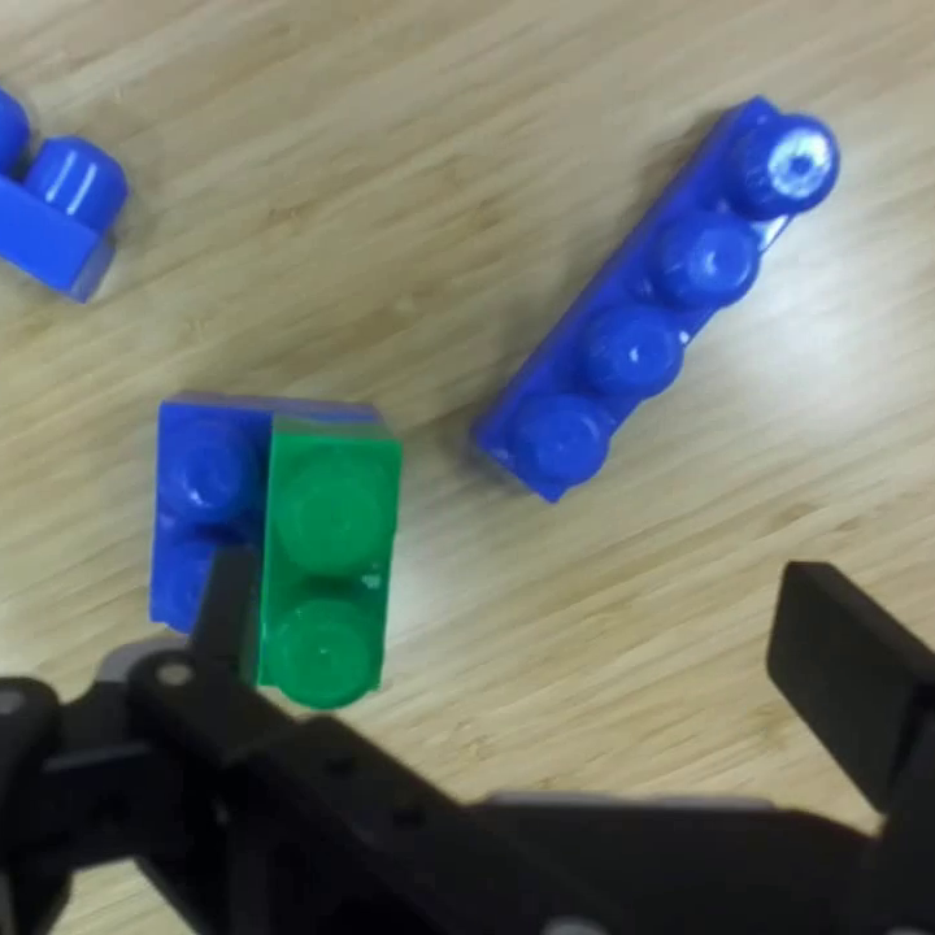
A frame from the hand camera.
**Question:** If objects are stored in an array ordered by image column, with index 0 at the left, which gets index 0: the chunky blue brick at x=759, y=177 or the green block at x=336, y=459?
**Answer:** The green block.

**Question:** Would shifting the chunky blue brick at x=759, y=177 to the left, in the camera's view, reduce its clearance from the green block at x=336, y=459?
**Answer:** Yes.

